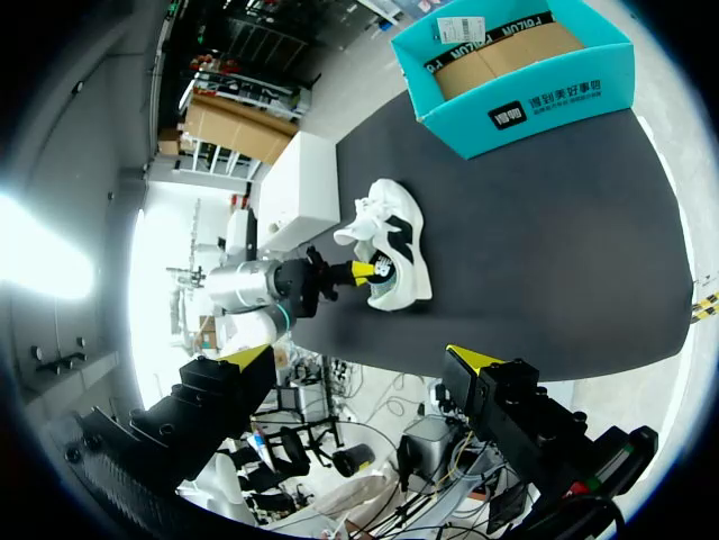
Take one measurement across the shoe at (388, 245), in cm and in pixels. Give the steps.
True size ≈ 23.1 cm
Endpoints: (364, 198), (417, 300)
Apparent size = √((417 - 364)² + (300 - 198)²) = 115 px
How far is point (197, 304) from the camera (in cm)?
349.9
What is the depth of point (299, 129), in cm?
305.3
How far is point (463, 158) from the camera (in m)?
0.402
